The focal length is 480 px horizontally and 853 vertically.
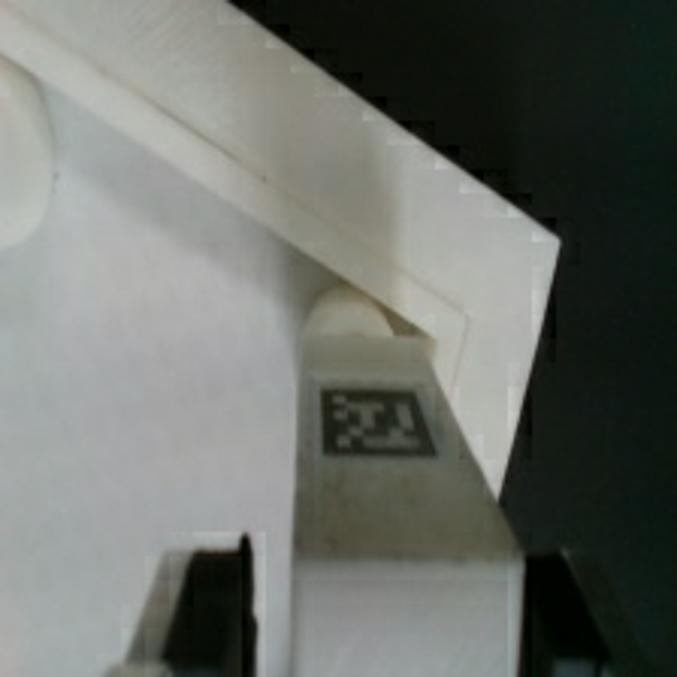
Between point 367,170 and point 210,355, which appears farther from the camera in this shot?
point 210,355

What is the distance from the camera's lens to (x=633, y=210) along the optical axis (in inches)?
6.47

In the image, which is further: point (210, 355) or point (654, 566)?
point (654, 566)

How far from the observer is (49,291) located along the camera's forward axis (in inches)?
6.04

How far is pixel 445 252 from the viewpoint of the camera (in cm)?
13.3

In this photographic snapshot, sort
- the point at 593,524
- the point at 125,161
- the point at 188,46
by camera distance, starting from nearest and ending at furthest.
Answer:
the point at 188,46
the point at 125,161
the point at 593,524

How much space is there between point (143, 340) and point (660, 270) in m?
0.177

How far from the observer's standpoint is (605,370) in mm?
170

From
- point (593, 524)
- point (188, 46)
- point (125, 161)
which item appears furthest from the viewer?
point (593, 524)

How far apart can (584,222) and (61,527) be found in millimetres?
187

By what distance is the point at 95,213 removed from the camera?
15.1 centimetres

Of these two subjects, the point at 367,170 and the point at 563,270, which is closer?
the point at 367,170

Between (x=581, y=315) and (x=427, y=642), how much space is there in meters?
0.128

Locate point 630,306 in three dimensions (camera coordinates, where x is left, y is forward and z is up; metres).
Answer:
(-0.101, 0.168, 0.005)

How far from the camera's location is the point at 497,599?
0.065 meters

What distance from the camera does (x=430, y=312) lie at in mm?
135

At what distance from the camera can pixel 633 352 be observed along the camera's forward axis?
0.559ft

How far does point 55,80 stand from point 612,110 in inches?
6.58

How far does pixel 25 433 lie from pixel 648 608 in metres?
0.227

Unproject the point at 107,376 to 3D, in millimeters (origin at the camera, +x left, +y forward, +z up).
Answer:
(78, 158, -8)

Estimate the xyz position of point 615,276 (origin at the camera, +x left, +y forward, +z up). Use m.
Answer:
(-0.094, 0.167, 0.011)

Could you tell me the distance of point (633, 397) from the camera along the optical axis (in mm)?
172

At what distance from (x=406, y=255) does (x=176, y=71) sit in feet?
0.217
